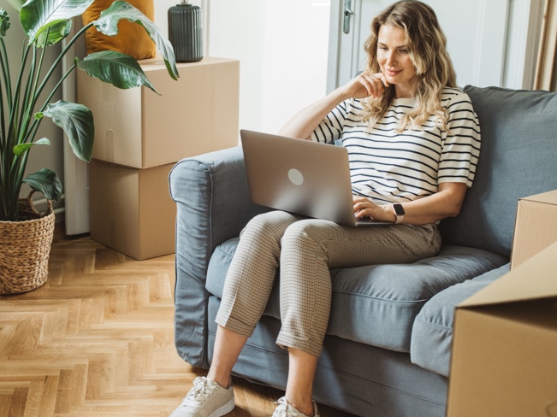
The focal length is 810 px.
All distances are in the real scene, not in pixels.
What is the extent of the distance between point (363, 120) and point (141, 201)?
48.0 inches

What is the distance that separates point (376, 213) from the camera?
6.83ft

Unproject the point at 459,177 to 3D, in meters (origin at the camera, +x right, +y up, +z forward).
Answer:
(0.48, 0.08, 2.16)

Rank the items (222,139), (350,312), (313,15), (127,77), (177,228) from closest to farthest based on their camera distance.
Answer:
(350,312) < (177,228) < (127,77) < (222,139) < (313,15)

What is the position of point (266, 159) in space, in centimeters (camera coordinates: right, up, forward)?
(-3, 12, 206)

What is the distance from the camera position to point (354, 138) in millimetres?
2312

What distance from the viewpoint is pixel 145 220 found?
327cm

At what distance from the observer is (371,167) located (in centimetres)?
223

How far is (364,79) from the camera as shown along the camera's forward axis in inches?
89.2

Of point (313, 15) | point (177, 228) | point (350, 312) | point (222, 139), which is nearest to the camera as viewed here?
point (350, 312)

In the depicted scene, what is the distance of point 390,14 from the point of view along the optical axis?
225cm

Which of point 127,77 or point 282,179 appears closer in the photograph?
point 282,179

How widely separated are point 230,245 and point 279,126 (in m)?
3.25

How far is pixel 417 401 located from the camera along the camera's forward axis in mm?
1868

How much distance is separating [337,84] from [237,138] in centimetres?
72

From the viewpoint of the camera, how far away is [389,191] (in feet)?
7.18

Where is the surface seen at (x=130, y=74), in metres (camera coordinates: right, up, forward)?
(-0.49, 0.44, 2.72)

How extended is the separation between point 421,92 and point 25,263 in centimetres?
150

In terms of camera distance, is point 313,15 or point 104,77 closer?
point 104,77

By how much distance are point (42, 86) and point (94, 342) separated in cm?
88

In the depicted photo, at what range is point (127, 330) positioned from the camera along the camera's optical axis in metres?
2.59

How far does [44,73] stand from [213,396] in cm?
191

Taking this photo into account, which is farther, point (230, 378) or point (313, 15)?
point (313, 15)
